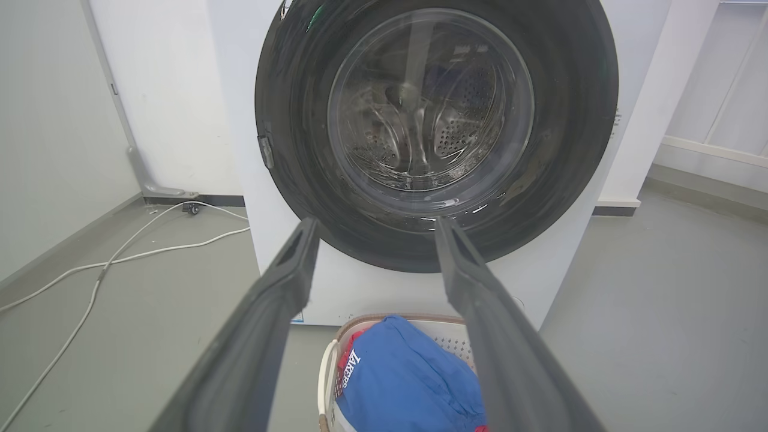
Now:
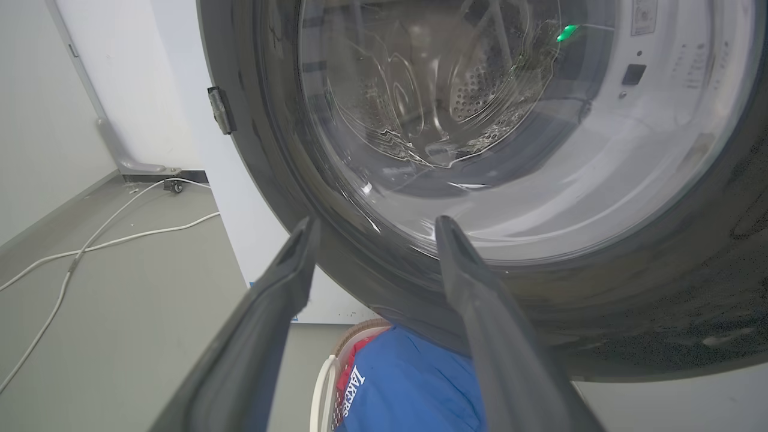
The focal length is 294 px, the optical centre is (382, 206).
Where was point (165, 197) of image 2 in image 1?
[183, 217]
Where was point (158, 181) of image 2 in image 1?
[177, 203]
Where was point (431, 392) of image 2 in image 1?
[413, 370]
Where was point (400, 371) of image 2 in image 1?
[389, 353]
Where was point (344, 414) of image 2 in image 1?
[343, 386]
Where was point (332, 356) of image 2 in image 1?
[335, 340]
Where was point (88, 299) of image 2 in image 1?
[116, 304]
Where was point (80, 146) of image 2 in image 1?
[112, 170]
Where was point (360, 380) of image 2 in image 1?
[356, 360]
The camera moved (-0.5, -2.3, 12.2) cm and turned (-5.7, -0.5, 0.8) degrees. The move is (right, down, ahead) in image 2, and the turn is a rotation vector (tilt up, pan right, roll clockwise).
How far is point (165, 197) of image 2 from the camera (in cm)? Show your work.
Match in image 1: (183, 217)
Lens distortion: small
Without the rotation = (183, 217) rotated by (5.7, 0.5, -0.8) degrees = (187, 190)
Parallax in x = 187 - 165 = 22 px
Pixels from centre = 187 - 382 = -195 px
Depth = (focal length · move right - pixels from centre · move ahead) / parallax = (294 · (-0.5) - (-195) · 12.2) / 22 = (-147 - (-2379)) / 22 = 2232 / 22 = 101.5 cm
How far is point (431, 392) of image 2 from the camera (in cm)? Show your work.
Match in image 1: (413, 370)
Lens distortion: small
Without the rotation = (413, 370) rotated by (5.7, 0.5, -0.8) degrees = (416, 333)
Parallax in y = 333 - 392 = -59 px
Pixels from centre = 333 - 206 = 127 px
Depth = (focal length · move down - pixels from centre · move ahead) / parallax = (294 · (-2.3) - 127 · 12.2) / (-59) = (-676.2 - 1549.4) / (-59) = -2225.6 / (-59) = 37.7 cm
